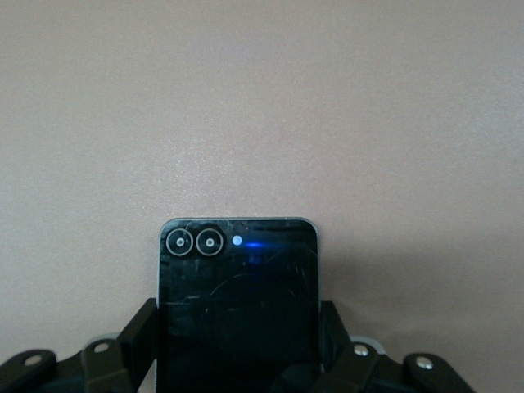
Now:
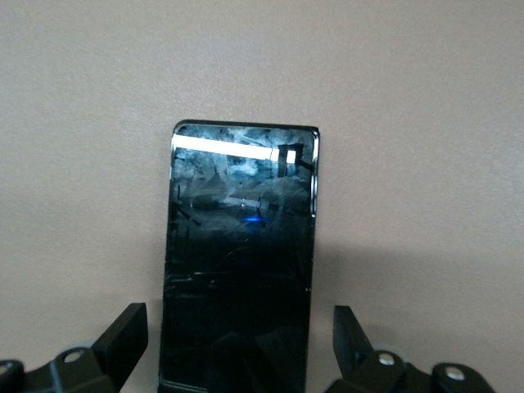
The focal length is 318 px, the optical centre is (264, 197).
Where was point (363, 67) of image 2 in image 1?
[336, 112]
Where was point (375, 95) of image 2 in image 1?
[359, 134]
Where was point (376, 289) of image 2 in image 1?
[444, 331]
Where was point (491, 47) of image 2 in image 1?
[454, 45]
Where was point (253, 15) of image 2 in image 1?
[213, 106]
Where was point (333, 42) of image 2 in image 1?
[298, 100]
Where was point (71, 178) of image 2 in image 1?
[95, 326]
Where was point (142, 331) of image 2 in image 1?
on the gripper
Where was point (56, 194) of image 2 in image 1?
hidden
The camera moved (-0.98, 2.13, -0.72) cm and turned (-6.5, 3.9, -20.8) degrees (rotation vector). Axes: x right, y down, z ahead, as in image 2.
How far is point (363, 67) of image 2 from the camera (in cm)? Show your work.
Same point in image 1: (336, 112)
Lens distortion: small
Without the rotation = (336, 112) rotated by (6.5, -3.9, 20.8) degrees = (348, 103)
Disparity in y = 103 - 67 = 36 px
Pixels from centre = 103 - 197 = -94 px
Depth = (focal length * move down - pixels from centre * move ahead) / disparity = (318 * 2.13 - (-94) * (-0.72)) / 36 = (677.34 - 67.68) / 36 = 609.66 / 36 = 16.9 cm
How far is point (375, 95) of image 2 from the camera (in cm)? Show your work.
Same point in image 1: (359, 134)
Lens distortion: small
Without the rotation = (359, 134) rotated by (6.5, -3.9, 20.8) degrees = (361, 133)
Disparity in y = 133 - 95 = 38 px
Pixels from centre = 133 - 197 = -64 px
Depth = (focal length * move down - pixels from centre * move ahead) / disparity = (318 * 2.13 - (-64) * (-0.72)) / 38 = (677.34 - 46.08) / 38 = 631.26 / 38 = 16.6 cm
